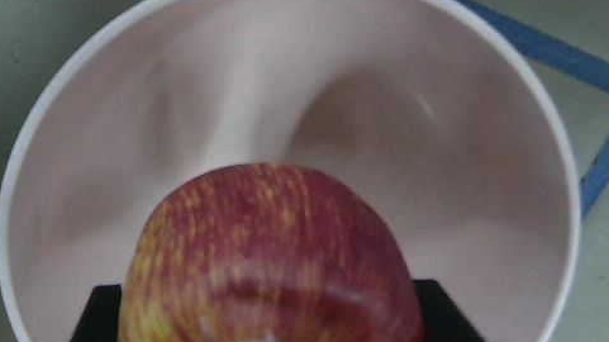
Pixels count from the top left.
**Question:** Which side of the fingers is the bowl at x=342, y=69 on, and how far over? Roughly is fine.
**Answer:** I'd say 3 centimetres right.

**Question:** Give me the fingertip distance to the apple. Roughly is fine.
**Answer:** 5 centimetres from the fingertips.

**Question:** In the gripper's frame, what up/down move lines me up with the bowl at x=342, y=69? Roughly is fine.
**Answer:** It's 6 centimetres up in the gripper's frame.

